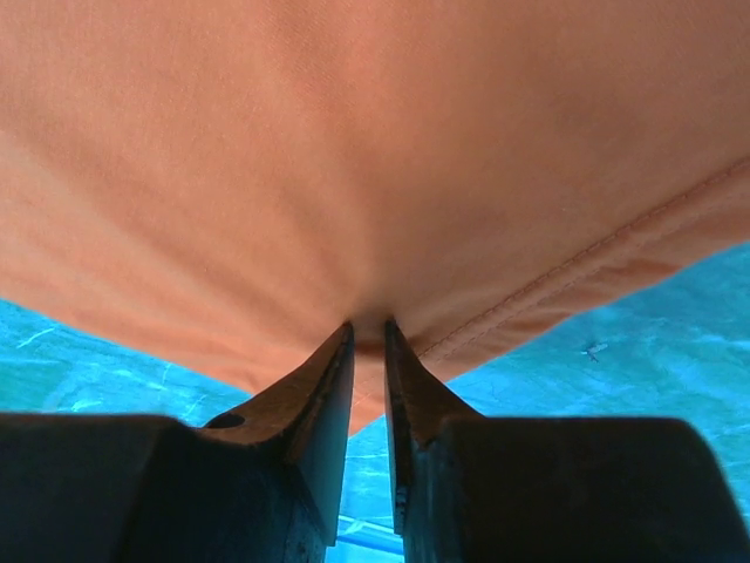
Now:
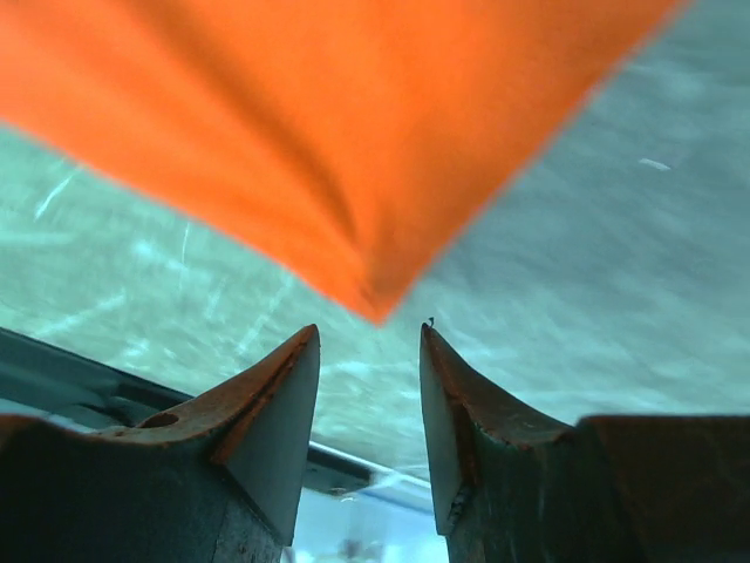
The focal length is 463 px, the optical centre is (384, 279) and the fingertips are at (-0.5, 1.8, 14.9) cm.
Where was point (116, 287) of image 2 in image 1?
[94, 396]
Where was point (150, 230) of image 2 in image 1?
[132, 363]
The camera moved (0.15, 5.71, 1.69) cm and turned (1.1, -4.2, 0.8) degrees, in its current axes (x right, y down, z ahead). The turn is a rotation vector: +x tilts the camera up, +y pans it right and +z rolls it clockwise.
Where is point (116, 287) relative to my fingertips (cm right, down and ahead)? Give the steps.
Same point in image 1: (94, 396)
Lens distortion: small
With the camera's turn undone = (94, 396) rotated by (-1.1, 4.2, -0.8) degrees = (140, 404)
Parallax in y = 404 - 287 = 117 px
Pixels from centre = 404 - 279 = 125 px
Depth = (focal length * move down - pixels from centre * move ahead) / parallax = (463 * 5.71 - 125 * 1.69) / 117 = (2643.73 - 211.25) / 117 = 2432.48 / 117 = 20.8 cm
Right of the camera ~ -12.2 cm
Down from the camera ~ 0.4 cm
From the fingertips = (right, down, depth) - fingertips = (-12.2, 0.4, 20.8) - (-0.5, 1.8, 14.9) = (-11.7, -1.4, 5.9) cm
Between the fingers? no
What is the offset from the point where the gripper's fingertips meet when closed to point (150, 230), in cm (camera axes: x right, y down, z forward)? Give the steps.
Same point in image 1: (132, 363)
Lens distortion: small
With the camera's turn undone = (132, 363) rotated by (-1.1, 4.2, -0.8) degrees = (175, 372)
Parallax in y = 372 - 230 = 142 px
Pixels from centre = 372 - 279 = 93 px
Depth = (focal length * move down - pixels from centre * move ahead) / parallax = (463 * 5.71 - 93 * 1.69) / 142 = (2643.73 - 157.17) / 142 = 2486.56 / 142 = 17.5 cm
Right of the camera = (x - centre x) * depth / focal length = (150 - 384) * 17.5 / 463 = -8.8 cm
Down from the camera = (y - centre y) * depth / focal length = (230 - 279) * 17.5 / 463 = -1.9 cm
From the fingertips = (right, down, depth) - fingertips = (-8.8, -1.9, 17.5) - (-0.5, 1.8, 14.9) = (-8.3, -3.7, 2.6) cm
Between the fingers? no
